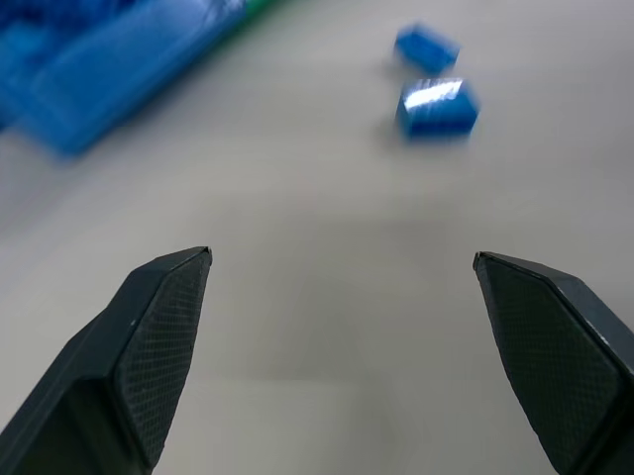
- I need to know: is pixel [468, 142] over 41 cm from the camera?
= no
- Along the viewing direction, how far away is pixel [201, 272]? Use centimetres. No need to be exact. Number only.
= 9
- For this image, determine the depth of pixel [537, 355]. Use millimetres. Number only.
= 74
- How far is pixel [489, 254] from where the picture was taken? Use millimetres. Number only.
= 95
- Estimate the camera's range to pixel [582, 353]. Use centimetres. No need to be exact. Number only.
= 6
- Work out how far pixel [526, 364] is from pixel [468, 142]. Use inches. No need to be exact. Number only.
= 5
